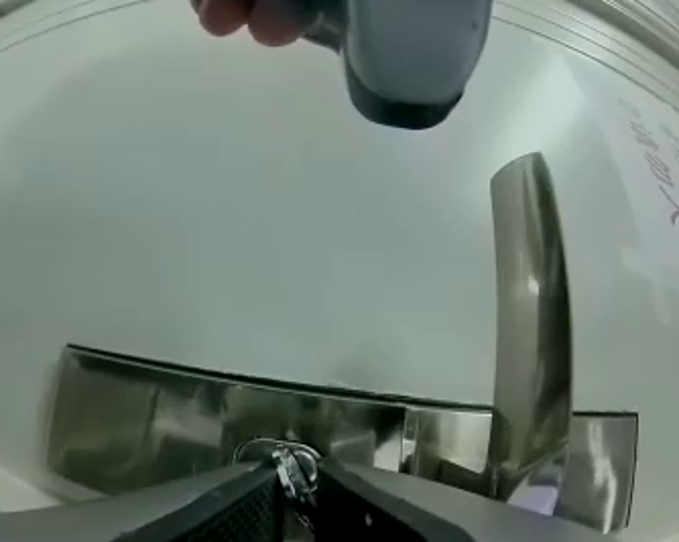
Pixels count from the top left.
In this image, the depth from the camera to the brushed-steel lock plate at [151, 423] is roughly 116 millimetres.
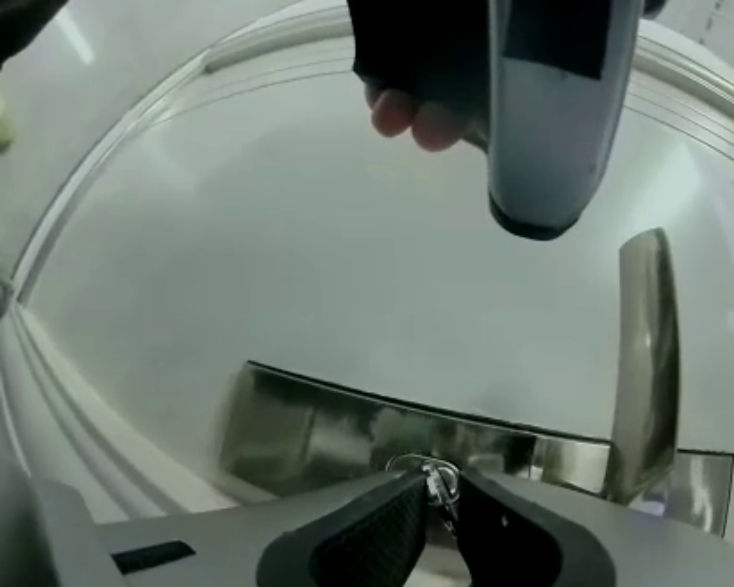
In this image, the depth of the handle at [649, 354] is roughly 59 millimetres.
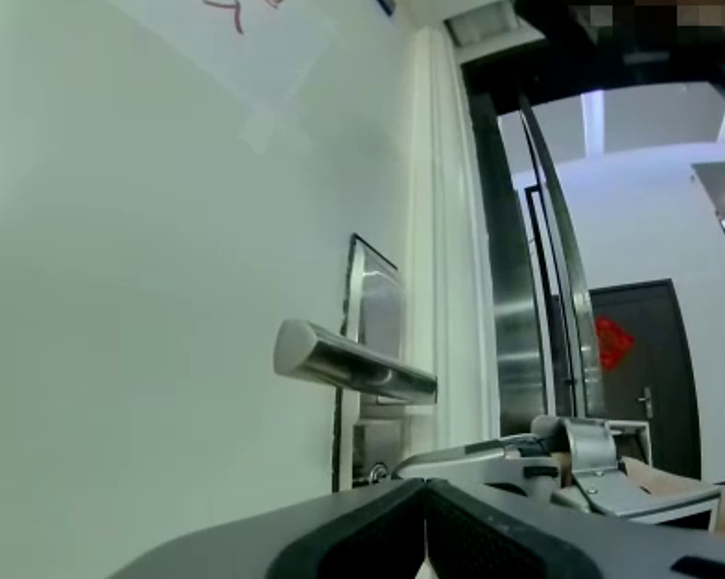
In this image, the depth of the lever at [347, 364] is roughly 107 millimetres.
